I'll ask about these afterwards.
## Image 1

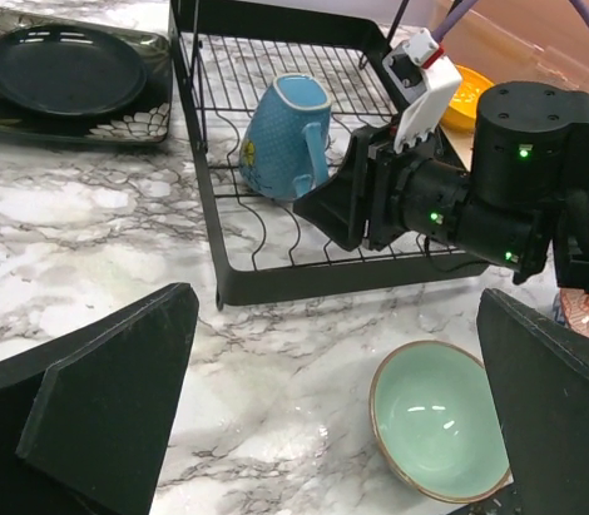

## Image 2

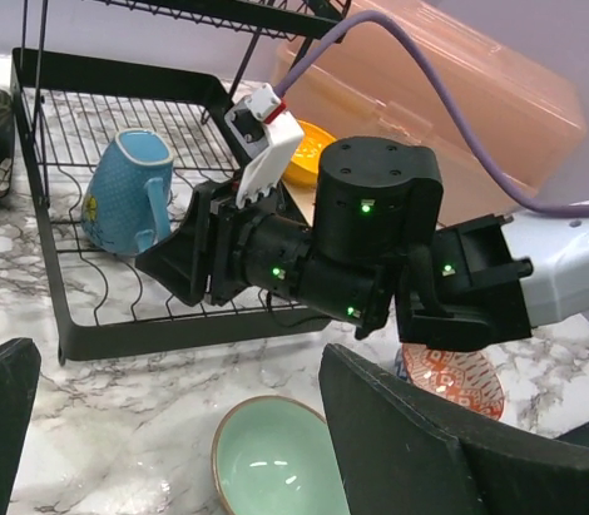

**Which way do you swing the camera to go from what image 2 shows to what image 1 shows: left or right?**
left

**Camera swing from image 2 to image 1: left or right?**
left

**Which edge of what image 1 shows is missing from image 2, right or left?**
left

